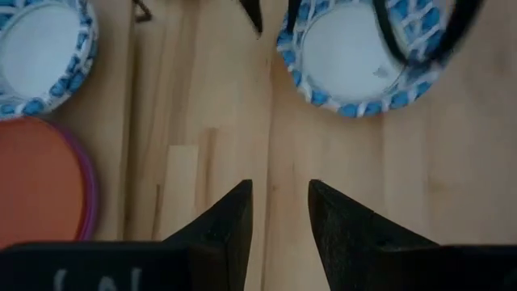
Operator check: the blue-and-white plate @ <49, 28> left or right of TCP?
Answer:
Left
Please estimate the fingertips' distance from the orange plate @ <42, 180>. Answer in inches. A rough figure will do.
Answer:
About 12in
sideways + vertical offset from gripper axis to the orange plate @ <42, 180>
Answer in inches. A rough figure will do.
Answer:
10in left and 3in down
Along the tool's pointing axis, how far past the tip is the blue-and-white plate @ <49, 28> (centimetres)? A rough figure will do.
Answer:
About 28cm
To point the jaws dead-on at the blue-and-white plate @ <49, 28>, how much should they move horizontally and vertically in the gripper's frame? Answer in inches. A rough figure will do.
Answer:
11in left and 3in up
